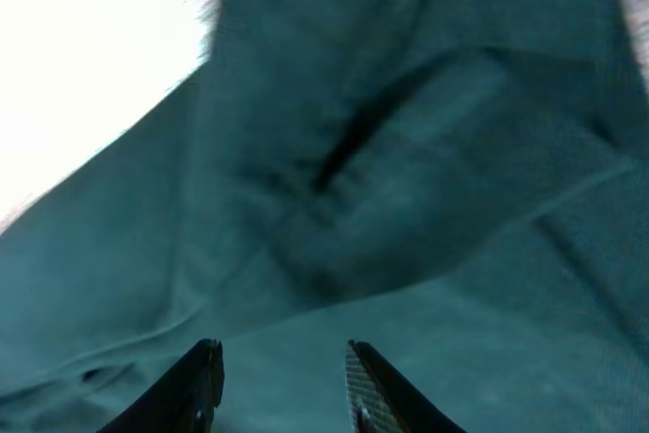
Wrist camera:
Image up/down needed from the tool axis for the cloth located at [387, 187] = up
the cloth located at [387, 187] sideways correction (centimeters) = right by 2.9
the cloth located at [387, 187] forward distance from tips along the tool axis (centimeters) = 3.0
